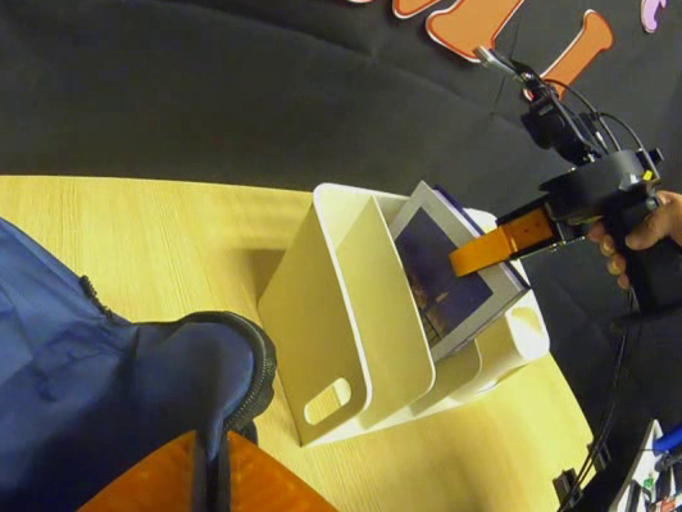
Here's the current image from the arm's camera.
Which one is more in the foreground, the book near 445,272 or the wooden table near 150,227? The book.
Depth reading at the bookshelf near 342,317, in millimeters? 359 millimetres.
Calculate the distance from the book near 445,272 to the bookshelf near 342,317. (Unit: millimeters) 125 millimetres.
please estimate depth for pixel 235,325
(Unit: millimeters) 179 millimetres.
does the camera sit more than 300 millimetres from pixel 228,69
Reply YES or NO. YES.
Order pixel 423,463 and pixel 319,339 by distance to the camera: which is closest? Pixel 319,339.
